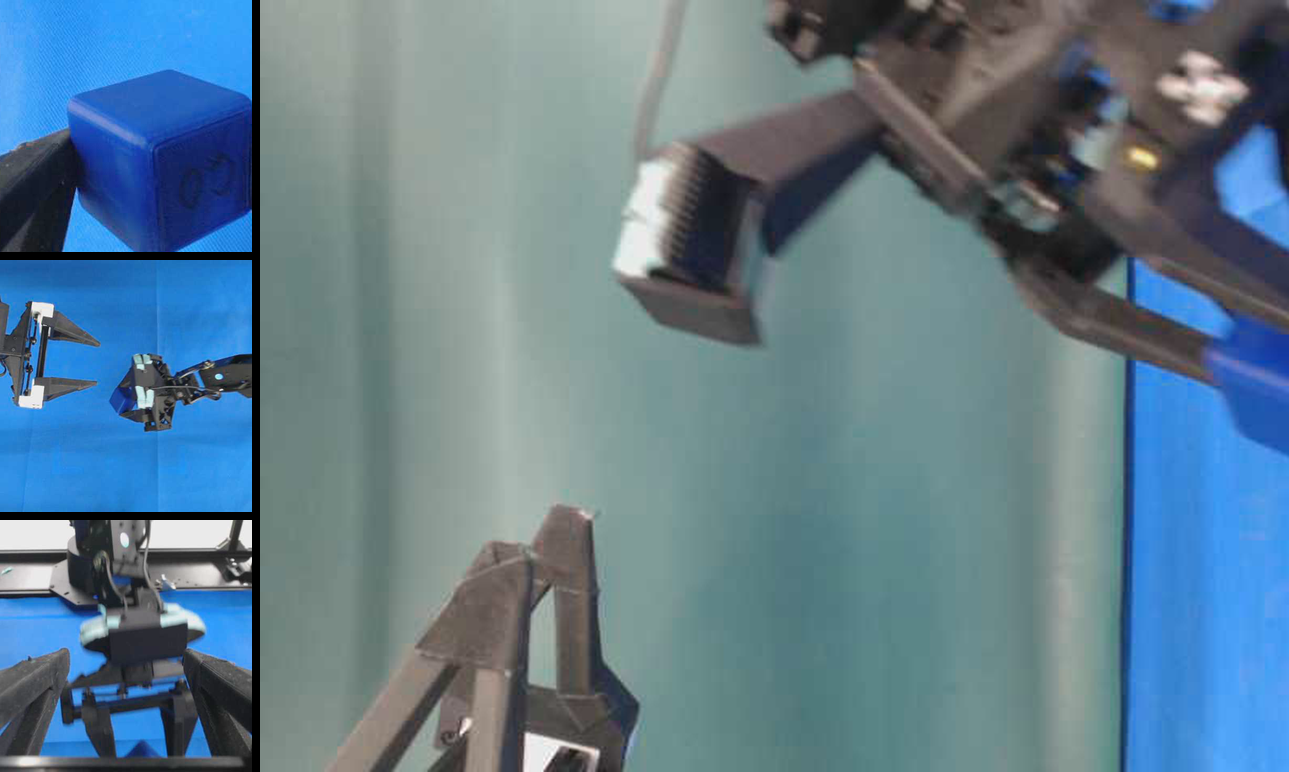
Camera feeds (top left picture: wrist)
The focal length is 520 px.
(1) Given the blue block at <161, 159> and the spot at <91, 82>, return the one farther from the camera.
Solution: the spot at <91, 82>
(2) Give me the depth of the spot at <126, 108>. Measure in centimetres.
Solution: 13.3 centimetres
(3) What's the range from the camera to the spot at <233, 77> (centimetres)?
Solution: 24.3 centimetres
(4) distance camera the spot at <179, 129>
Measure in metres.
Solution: 0.123 metres
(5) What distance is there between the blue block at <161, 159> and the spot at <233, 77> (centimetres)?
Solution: 13.2 centimetres
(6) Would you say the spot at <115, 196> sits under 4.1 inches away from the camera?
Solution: no
